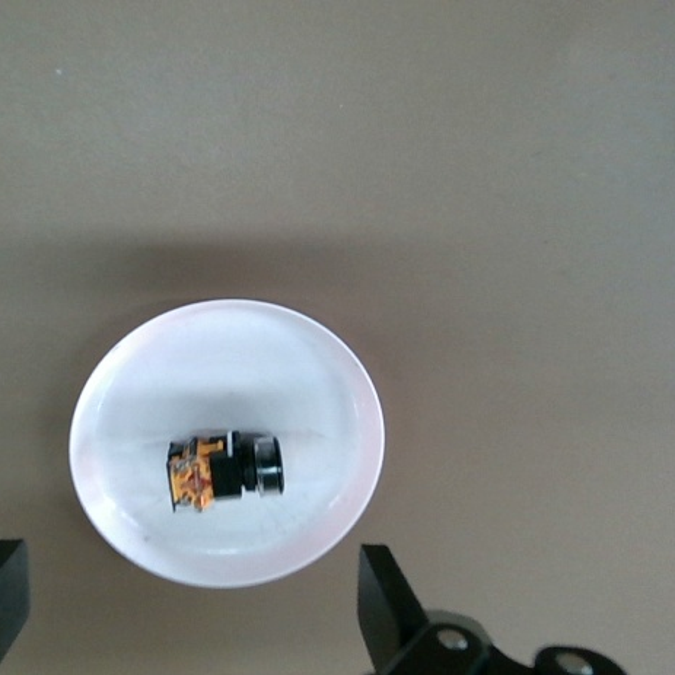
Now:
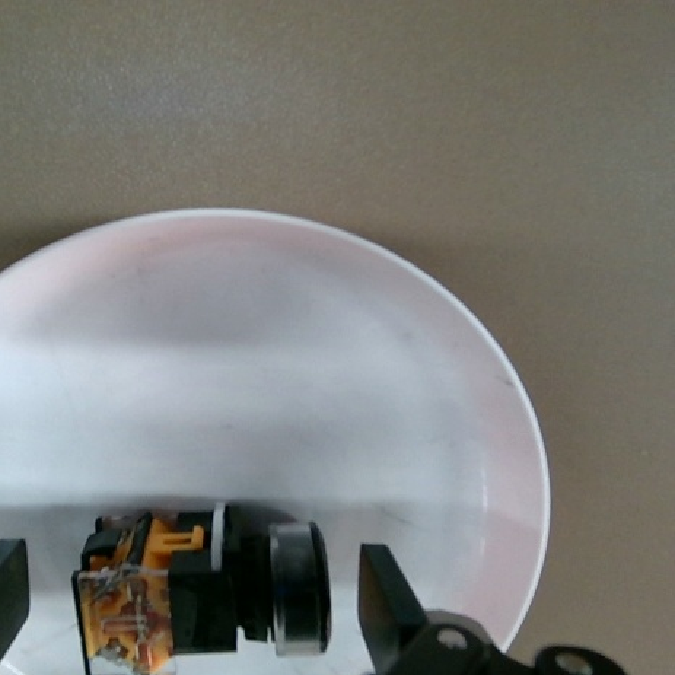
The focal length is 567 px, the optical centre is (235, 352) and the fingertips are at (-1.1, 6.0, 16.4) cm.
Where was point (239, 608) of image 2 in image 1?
[242, 474]
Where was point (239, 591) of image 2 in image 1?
[241, 463]
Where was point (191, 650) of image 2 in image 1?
[221, 496]
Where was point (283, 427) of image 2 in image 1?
[258, 392]
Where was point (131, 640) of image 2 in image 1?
[193, 493]
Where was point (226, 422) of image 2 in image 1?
[231, 391]
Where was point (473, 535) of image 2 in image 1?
[353, 440]
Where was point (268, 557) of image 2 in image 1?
[254, 452]
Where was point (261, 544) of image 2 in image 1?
[250, 446]
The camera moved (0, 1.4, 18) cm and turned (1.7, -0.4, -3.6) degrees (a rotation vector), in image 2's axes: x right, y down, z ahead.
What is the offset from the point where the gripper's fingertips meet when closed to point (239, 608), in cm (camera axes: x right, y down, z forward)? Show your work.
Same point in image 1: (242, 474)
Lens distortion: small
Corrected for the turn = (242, 474) rotated by (-1.7, 0.4, 3.6) degrees = (238, 492)
Parallax in y = 492 − 608 = -116 px
Pixels from centre = 492 − 352 = 140 px
Depth = (focal length × move down − pixels from centre × move ahead) ÷ parallax = (567 × 1.4 − 140 × 18) ÷ (-116) = (793.8 − 2520) ÷ (-116) = -1726.2 ÷ (-116) = 14.9 cm
Right of the camera = (x − centre x) × depth ÷ focal length = (239 − 235) × 14.9 ÷ 567 = 0.1 cm
Down from the camera = (y − centre y) × depth ÷ focal length = (608 − 352) × 14.9 ÷ 567 = 6.7 cm
Offset = (right, down, depth) − fingertips = (0.1, 6.7, 14.9) − (-1.1, 6.0, 16.4) = (1.2, 0.7, -1.5) cm
If I closed now, would that point be between the fingertips? yes
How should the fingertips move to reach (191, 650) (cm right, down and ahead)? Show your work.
Same point in image 1: (221, 496)
Lens distortion: small
Corrected for the turn = (221, 496) rotated by (-1.7, 0.4, 3.6) degrees = (215, 513)
Parallax in y = 513 − 650 = -137 px
Pixels from centre = 513 − 352 = 161 px
Depth = (focal length × move down − pixels from centre × move ahead) ÷ parallax = (567 × 1.4 − 161 × 18) ÷ (-137) = (793.8 − 2898) ÷ (-137) = -2104.2 ÷ (-137) = 15.4 cm
Right of the camera = (x − centre x) × depth ÷ focal length = (191 − 235) × 15.4 ÷ 567 = -1.2 cm
Down from the camera = (y − centre y) × depth ÷ focal length = (650 − 352) × 15.4 ÷ 567 = 8.1 cm
Offset = (right, down, depth) − fingertips = (-1.2, 8.1, 15.4) − (-1.1, 6.0, 16.4) = (-0.1, 2.1, -1.0) cm
If I closed now, would that point be between the fingertips? no
